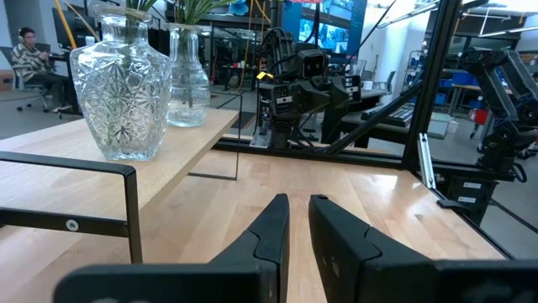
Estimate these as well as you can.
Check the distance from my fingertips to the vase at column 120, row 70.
18.5 cm

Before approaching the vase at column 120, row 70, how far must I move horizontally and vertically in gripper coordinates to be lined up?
12.9 cm to the left; 4.5 cm up

